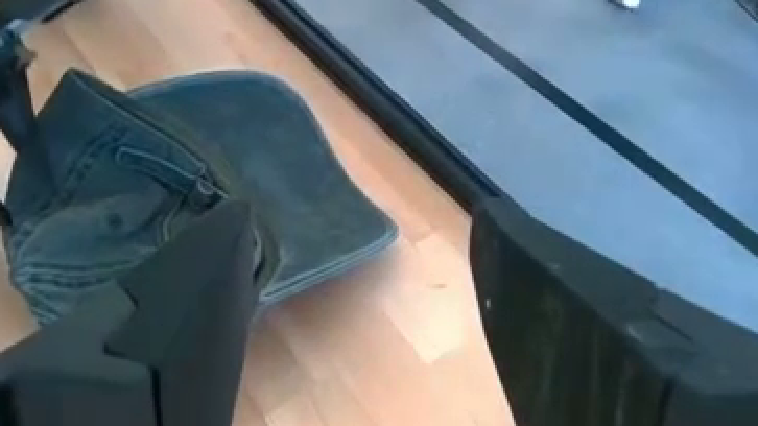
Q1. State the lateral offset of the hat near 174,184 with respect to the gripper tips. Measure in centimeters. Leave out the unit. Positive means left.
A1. +8.5

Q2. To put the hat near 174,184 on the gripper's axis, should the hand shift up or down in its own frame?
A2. down

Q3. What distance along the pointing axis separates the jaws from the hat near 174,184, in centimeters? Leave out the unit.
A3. 28.6

